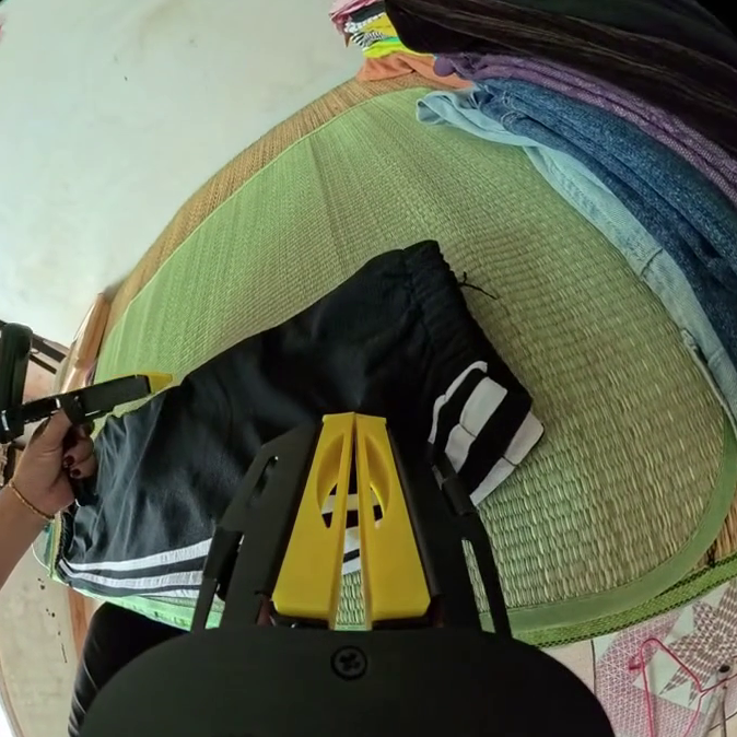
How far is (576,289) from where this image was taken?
0.650 ft

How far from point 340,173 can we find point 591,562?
0.540 m

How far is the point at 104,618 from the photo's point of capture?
340 mm

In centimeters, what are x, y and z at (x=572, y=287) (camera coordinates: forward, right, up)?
(20.1, 15.1, 6.6)

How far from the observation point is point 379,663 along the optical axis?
0.117 ft

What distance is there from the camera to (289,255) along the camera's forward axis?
39.7 centimetres

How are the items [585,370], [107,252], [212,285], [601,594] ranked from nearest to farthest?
[601,594] < [585,370] < [212,285] < [107,252]

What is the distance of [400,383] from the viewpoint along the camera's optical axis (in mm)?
206

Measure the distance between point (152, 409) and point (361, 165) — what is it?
17.89 inches

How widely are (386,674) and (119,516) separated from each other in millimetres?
564

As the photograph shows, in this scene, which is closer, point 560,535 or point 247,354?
point 560,535

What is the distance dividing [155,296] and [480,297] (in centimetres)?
78.2

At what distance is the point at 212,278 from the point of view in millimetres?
513

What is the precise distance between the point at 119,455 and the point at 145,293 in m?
0.529

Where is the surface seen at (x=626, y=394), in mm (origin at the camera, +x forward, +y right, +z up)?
(155, 162, -8)

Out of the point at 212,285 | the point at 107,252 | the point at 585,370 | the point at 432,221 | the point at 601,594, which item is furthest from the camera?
the point at 107,252

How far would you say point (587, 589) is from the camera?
0.116 metres

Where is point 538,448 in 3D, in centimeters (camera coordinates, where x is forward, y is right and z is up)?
(16.7, 10.4, -4.5)

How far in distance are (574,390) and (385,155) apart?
40.2 cm

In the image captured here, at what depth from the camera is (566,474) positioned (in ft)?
0.499

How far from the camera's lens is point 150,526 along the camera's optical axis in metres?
0.298

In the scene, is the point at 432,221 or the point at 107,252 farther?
the point at 107,252

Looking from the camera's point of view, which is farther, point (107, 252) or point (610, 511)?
point (107, 252)
